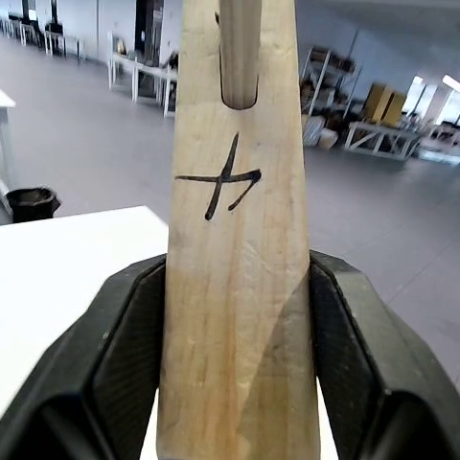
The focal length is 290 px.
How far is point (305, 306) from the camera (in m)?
0.08
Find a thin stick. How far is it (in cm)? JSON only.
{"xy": [238, 14], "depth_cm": 7.5}
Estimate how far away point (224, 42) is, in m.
0.08
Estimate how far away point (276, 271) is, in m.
0.08
